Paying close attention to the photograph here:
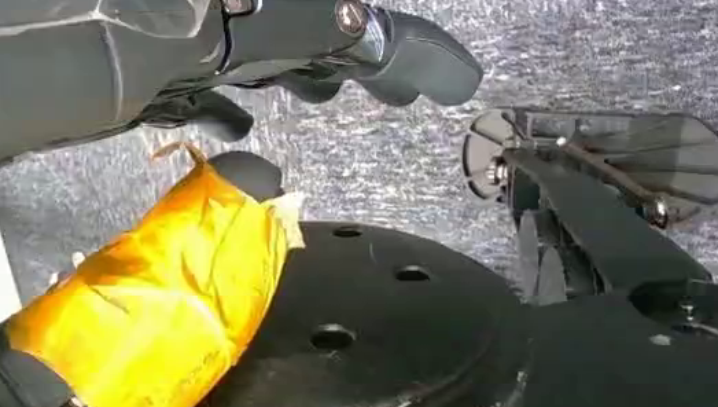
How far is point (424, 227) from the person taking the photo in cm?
46.6

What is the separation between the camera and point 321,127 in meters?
0.49

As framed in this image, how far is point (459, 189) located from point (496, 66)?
87 mm

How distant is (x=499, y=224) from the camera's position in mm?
434

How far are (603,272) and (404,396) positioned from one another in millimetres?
146

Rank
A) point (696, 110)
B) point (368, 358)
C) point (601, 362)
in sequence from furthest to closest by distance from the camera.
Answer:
point (696, 110) → point (601, 362) → point (368, 358)

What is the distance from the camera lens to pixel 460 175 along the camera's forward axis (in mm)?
438

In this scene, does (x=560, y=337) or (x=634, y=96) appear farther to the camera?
(x=634, y=96)

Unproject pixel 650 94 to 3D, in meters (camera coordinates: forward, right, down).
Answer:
(0.368, 0.168, -0.063)

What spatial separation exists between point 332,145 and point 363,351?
0.40 m

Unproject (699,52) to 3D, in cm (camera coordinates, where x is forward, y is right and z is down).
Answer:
(35.0, 18.5, -8.1)

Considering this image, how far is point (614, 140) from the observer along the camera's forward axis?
14.85 inches

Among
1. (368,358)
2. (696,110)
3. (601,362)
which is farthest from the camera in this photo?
(696,110)

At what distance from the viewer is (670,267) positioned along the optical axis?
211 mm

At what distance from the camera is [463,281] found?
0.396ft

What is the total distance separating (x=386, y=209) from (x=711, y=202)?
0.708 ft

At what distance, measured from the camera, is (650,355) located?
0.515 feet

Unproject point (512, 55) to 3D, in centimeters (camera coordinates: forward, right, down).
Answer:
(40.1, 9.7, -9.4)

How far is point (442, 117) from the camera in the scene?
0.43 m

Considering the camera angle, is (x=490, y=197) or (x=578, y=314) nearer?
(x=578, y=314)

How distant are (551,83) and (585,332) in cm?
25.7

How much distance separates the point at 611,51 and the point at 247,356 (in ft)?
1.12
